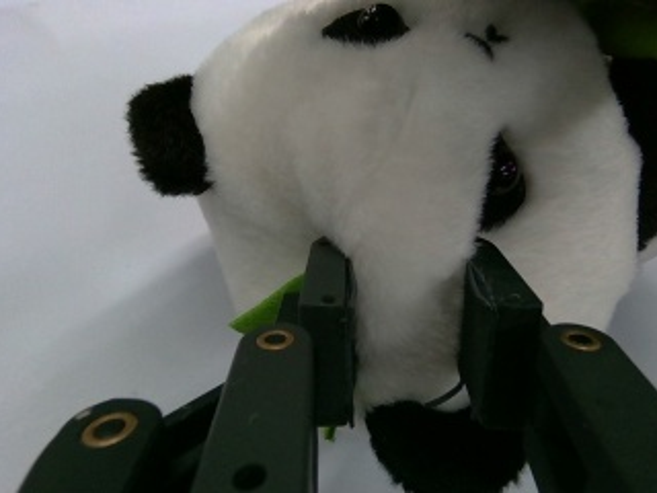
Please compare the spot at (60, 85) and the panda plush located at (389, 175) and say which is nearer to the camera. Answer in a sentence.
The panda plush located at (389, 175) is the nearer one.
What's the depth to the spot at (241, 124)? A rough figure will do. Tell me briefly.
12 centimetres from the camera.
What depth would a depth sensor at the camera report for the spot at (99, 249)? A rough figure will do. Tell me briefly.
17 centimetres, roughly.
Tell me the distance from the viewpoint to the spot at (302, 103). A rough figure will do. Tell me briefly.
Close to 11 centimetres.
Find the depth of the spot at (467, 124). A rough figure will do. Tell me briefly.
10 centimetres or so.
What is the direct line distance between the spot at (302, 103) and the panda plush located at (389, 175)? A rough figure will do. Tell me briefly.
Best guess: 3 centimetres.
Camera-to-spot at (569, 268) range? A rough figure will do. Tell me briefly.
Approximately 12 centimetres.
